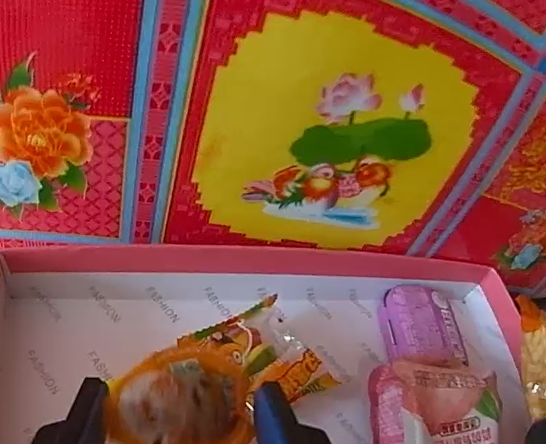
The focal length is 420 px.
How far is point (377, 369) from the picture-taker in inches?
6.87

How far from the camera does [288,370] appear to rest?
0.495ft

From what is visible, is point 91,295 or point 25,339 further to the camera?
point 91,295

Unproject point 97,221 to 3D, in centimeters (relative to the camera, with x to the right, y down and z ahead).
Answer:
(-7.5, -0.1, 16.5)

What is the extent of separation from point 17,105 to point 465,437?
0.724 ft

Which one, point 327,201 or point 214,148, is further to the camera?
point 327,201

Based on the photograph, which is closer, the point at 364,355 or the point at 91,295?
the point at 91,295

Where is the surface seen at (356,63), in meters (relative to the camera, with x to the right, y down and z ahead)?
(0.031, -0.055, 0.135)

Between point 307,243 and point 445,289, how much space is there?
0.345 feet

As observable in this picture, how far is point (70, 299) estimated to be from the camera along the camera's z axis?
16.1 centimetres

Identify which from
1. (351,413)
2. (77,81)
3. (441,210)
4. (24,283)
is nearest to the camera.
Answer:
(77,81)

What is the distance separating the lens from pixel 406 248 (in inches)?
8.37

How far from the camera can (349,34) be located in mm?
127

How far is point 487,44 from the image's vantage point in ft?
0.435

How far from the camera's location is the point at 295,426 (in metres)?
0.089

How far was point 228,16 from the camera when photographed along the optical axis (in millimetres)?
118

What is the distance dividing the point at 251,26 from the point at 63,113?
71mm

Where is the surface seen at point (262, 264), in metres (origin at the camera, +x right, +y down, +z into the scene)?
(-0.005, 0.019, 0.185)

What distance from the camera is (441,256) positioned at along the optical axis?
0.222 meters

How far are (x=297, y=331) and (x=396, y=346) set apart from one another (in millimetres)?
52

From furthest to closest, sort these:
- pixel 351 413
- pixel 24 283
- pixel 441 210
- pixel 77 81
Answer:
pixel 441 210
pixel 351 413
pixel 24 283
pixel 77 81

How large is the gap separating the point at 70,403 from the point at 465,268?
0.221 meters

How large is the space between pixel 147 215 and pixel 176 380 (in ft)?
0.298
